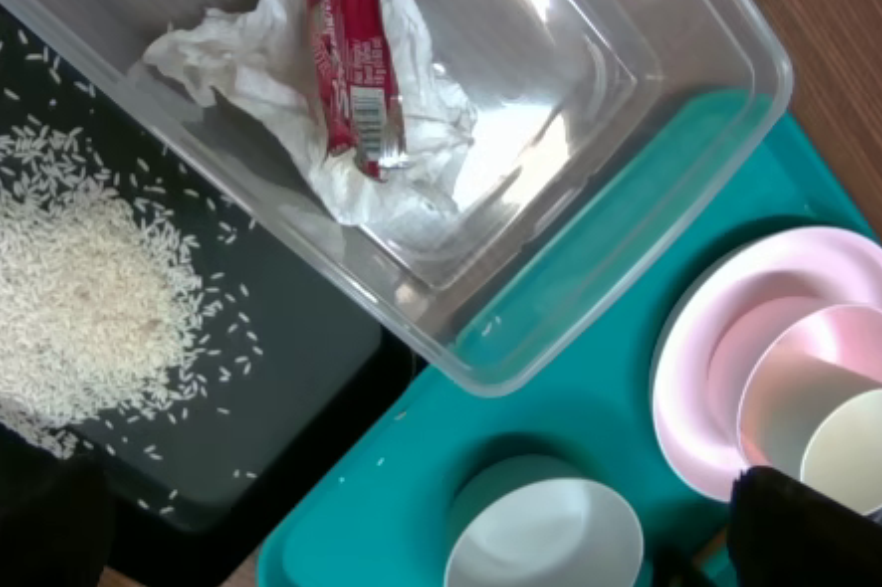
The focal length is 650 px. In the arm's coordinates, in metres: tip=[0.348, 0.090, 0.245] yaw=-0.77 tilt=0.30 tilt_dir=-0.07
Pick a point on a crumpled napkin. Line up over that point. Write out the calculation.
Crumpled napkin: at (391, 201)
Where the gripper would land: (316, 216)
Gap right in the image ≈ 0.035 m
Gap up in the image ≈ 0.006 m
Image right, in the arm's axes = (cos(yaw), sin(yaw)) = (cos(-0.77), sin(-0.77)) = (0.718, -0.696)
Image up, in the arm's axes = (-sin(yaw), cos(yaw)) = (0.696, 0.718)
Move = gap right × image right + gap up × image up = 0.035 × (0.718, -0.696) + 0.006 × (0.696, 0.718) = (0.029, -0.020) m
Goal = tip + move = (0.348, 0.090) + (0.029, -0.020) = (0.377, 0.070) m
Length of the move = √(0.029² + (-0.020)²) = 0.035 m
Lined up already (within 0.02 m)? 0.035 ≥ 0.02, so no
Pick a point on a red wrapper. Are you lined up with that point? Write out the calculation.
Red wrapper: at (347, 32)
Where the gripper would land: (316, 216)
Gap right in the image ≈ 0.015 m
Gap up in the image ≈ 0.080 m
Image right, in the arm's axes = (cos(yaw), sin(yaw)) = (cos(-0.77), sin(-0.77)) = (0.718, -0.696)
Image up, in the arm's axes = (-sin(yaw), cos(yaw)) = (0.696, 0.718)
Move = gap right × image right + gap up × image up = 0.015 × (0.718, -0.696) + 0.080 × (0.696, 0.718) = (0.066, 0.047) m
Goal = tip + move = (0.348, 0.090) + (0.066, 0.047) = (0.414, 0.137) m
Length of the move = √(0.066² + 0.047²) = 0.081 m
Lined up (within 0.02 m)? 0.081 ≥ 0.02, so no
